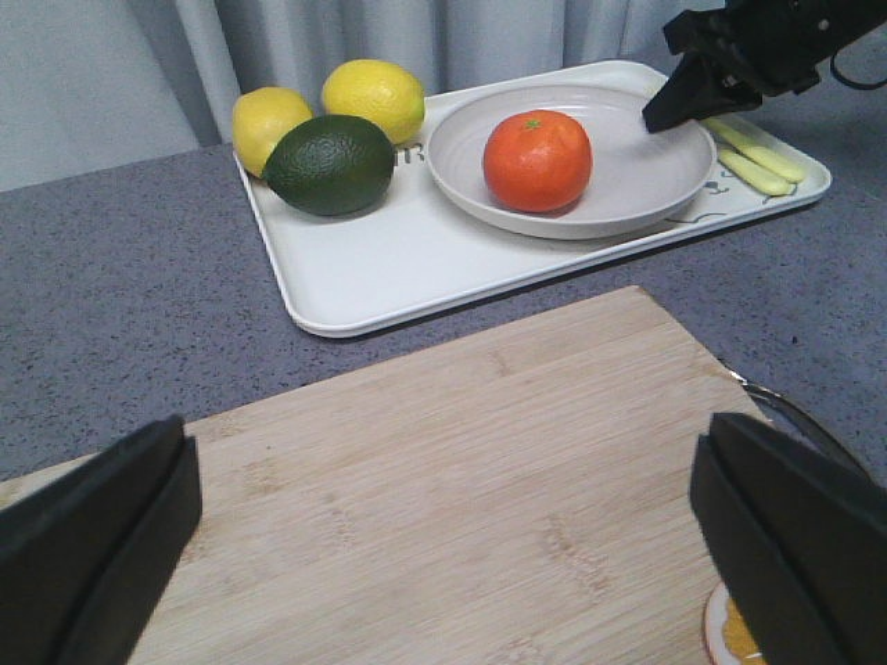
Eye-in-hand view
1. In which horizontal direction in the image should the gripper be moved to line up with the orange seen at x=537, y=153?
right
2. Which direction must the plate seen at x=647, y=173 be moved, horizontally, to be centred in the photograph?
left
